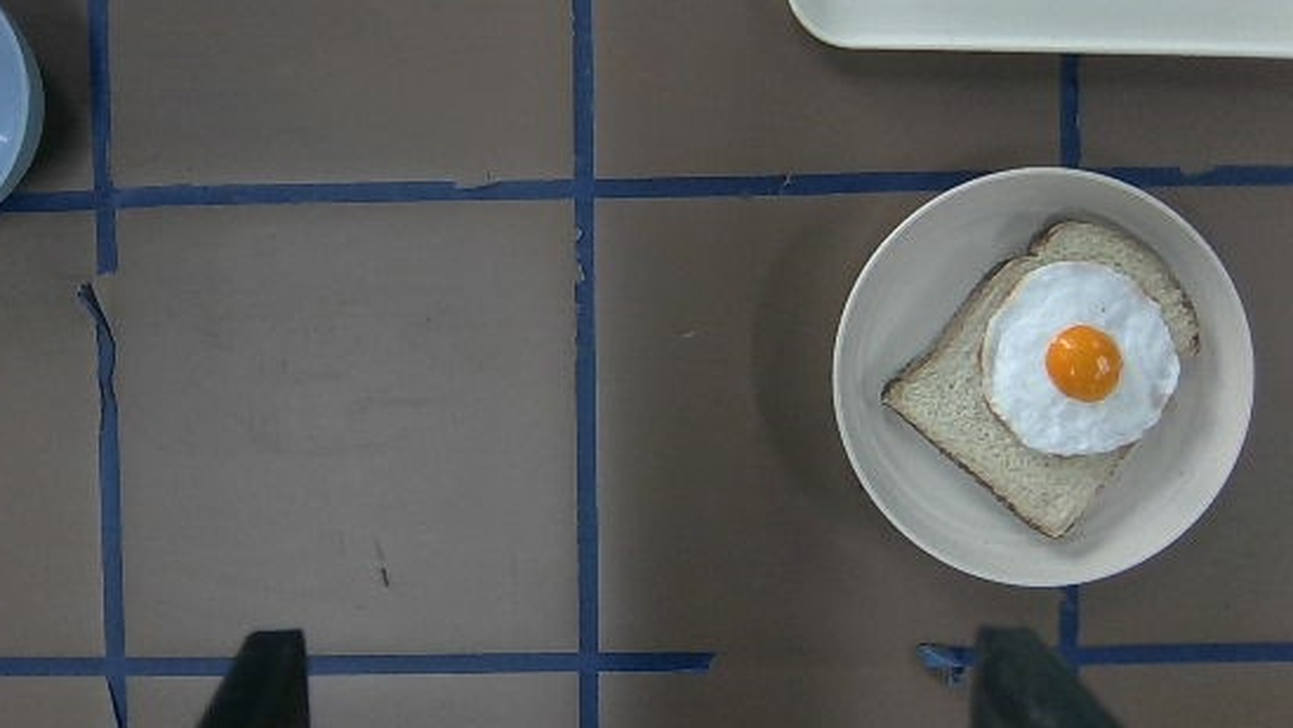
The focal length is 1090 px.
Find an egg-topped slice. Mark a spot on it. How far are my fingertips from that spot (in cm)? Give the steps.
Where the fingertips would meet: at (630, 657), depth: about 16.0 cm
Egg-topped slice: at (1082, 361), depth: about 50.8 cm
Ahead = object depth - fingertip depth = 50.8 - 16.0 = 34.8 cm
Right of the fingertips: about 23.7 cm
Down from the fingertips: about -1.3 cm
Straight-line distance = sqrt(ahead^2 + right^2 + down^2) = sqrt(34.8^2 + 23.7^2 + (-1.3)^2) = 42.1 cm
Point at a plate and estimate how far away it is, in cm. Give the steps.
Location: (976, 224)
Opposite edges: (895, 525), (1191, 229)
Size in the image = sqrt((1191 - 895)^2 + (525 - 229)^2) = 419 px
Actual size: about 19.7 cm
Distance = focal length * actual size / size in the image = 1090 * 19.7 / 419 = 51.2 cm
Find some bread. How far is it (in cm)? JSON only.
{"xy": [1049, 491], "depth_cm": 52.0}
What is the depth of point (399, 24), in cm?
54.1
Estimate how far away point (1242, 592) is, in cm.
54.2
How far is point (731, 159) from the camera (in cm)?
54.1
